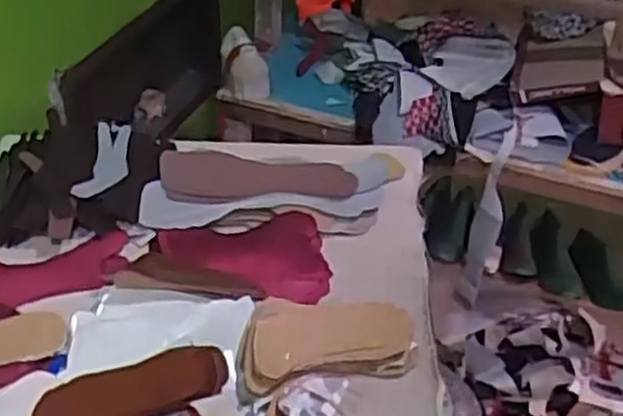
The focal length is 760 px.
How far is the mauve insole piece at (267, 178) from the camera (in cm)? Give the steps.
Opposite edges: (158, 176), (356, 176)
Physical span ≈ 26.3 cm
Apparent span = 356 - 158 = 198 px
Depth = focal length * physical span / apparent span = 760 * 26.3 / 198 = 100.9 cm
